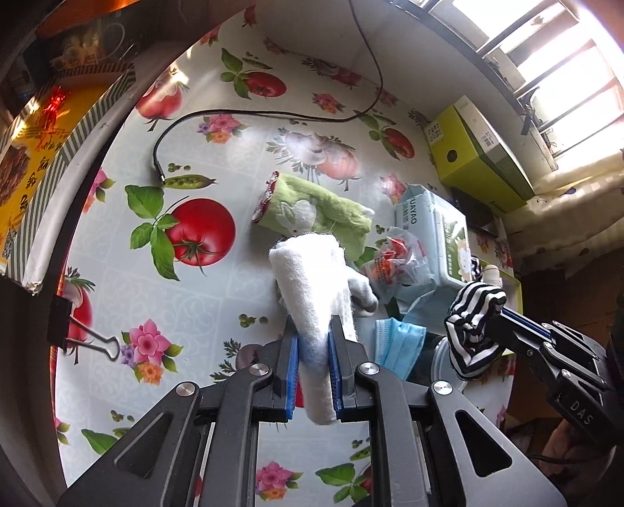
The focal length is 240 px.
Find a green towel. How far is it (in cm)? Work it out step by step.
Position in the image: (293, 206)
Endpoints: (263, 195), (366, 235)
Size in pixels = sqrt((366 - 263)^2 + (235 - 195)^2) = 110 px
Actual size ≈ 10.4 cm
Depth = focal length * actual size / size in pixels = 240 * 10.4 / 110 = 22.7 cm
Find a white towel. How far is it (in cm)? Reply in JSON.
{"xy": [311, 270], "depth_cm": 10.6}
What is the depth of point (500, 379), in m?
0.33
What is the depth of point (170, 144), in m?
0.21
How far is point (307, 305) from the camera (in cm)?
10.3
